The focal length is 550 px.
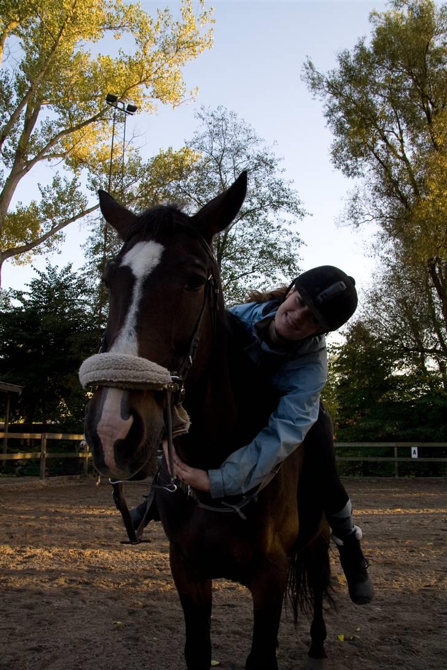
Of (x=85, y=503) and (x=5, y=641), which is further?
(x=85, y=503)

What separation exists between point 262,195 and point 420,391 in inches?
449

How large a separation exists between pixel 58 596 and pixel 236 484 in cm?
375

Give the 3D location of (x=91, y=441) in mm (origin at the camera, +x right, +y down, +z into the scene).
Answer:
(-422, 340, 1767)

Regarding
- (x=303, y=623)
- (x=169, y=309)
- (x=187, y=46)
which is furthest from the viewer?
(x=187, y=46)

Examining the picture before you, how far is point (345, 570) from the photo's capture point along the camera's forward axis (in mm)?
3812

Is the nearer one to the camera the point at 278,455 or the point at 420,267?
the point at 278,455

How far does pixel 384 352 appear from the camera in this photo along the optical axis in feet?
78.1

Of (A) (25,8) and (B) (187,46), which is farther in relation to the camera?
(B) (187,46)

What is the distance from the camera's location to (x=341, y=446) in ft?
71.4

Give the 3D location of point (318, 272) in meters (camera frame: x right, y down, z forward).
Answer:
(0.47, -0.31, 2.72)

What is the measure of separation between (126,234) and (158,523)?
8.26m

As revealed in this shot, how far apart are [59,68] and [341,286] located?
17.8 metres

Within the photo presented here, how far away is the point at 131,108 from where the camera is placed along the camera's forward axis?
61.7ft

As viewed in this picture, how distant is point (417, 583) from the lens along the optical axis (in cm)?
581

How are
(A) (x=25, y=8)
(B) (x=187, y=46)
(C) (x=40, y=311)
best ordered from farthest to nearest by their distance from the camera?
(C) (x=40, y=311), (B) (x=187, y=46), (A) (x=25, y=8)

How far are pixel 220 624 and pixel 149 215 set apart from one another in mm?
3689

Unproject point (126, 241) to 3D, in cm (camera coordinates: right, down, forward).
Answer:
(-42, -41, 240)

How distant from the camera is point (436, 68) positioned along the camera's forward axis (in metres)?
22.1

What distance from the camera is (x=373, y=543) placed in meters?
7.79

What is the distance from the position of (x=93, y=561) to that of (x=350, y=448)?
17.1m

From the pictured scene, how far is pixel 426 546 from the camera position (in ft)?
25.3

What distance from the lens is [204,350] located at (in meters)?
2.37
